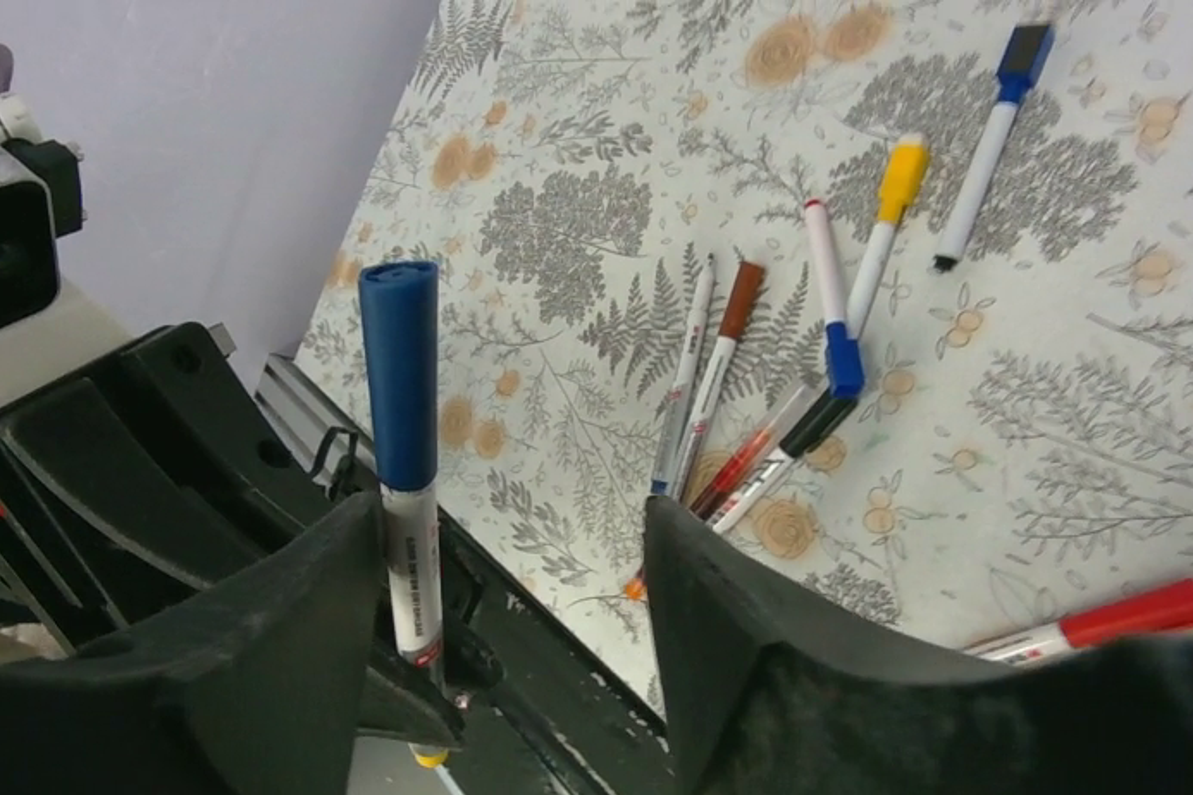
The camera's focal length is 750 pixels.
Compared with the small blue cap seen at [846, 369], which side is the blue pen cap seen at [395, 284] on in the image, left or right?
left
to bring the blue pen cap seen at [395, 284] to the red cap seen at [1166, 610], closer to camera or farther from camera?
farther
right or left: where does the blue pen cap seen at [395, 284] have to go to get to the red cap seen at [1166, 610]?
right
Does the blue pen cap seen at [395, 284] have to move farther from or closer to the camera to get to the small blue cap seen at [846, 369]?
farther
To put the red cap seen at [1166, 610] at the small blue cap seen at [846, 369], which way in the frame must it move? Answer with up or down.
up
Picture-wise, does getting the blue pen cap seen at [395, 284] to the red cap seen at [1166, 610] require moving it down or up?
down
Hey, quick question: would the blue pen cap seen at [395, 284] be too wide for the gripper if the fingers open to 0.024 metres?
no
